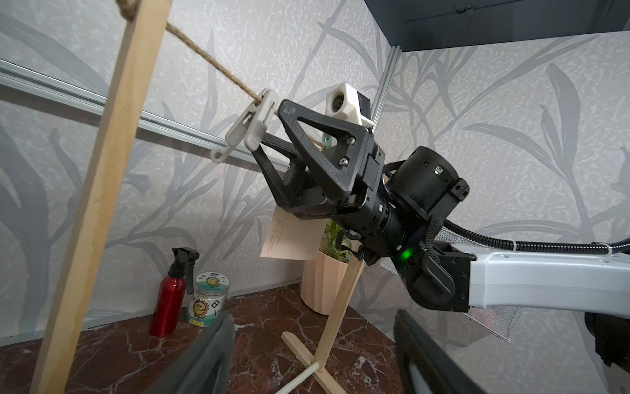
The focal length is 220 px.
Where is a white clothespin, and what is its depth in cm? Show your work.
Position in the image: (248, 129)
Edges: (236, 120), (261, 140)
Size in the image = sqrt((261 - 236)^2 + (140 - 120)^2) = 32 px
True size ≈ 2.9 cm
Depth = focal length * true size / size in the image = 220 * 2.9 / 32 = 19.9 cm
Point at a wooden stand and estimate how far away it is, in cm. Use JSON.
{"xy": [145, 30], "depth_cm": 11.6}
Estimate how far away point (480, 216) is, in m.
0.669
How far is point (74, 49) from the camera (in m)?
0.337
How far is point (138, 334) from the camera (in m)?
0.436
